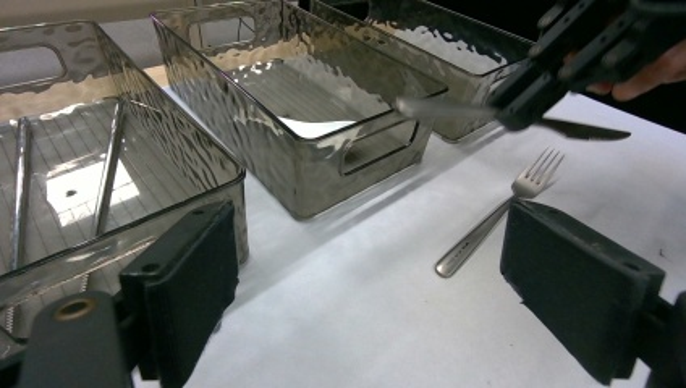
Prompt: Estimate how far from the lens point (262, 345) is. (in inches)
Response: 7.8

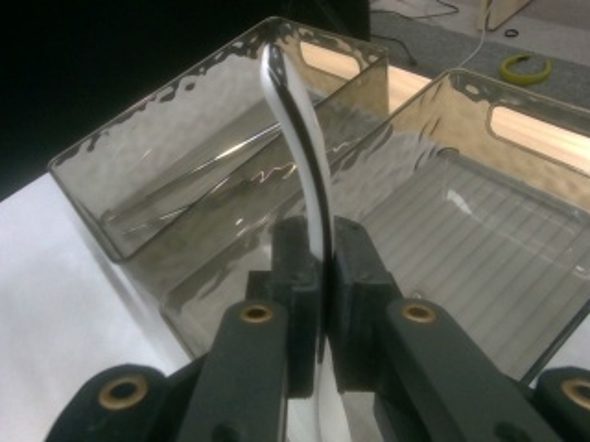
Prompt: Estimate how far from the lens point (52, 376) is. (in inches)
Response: 11.4

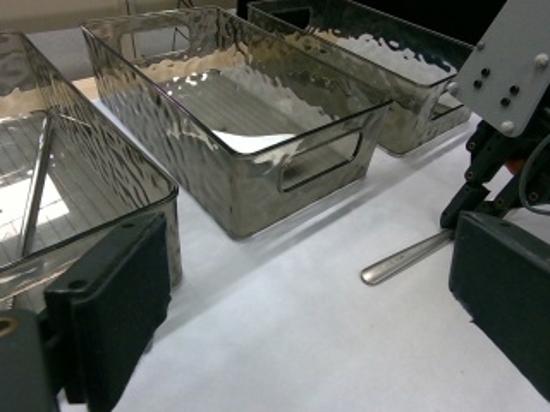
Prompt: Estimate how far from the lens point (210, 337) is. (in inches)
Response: 8.4

